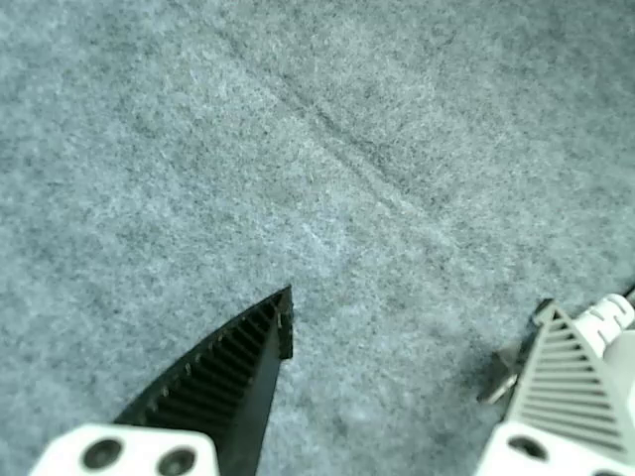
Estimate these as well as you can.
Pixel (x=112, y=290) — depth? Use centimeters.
11.4
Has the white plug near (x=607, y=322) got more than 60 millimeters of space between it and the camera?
yes
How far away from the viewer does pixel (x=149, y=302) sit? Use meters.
0.114
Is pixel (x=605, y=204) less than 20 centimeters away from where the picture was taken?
yes
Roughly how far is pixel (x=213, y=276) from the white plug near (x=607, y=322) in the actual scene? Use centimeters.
11.0
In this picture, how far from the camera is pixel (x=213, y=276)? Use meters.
0.116
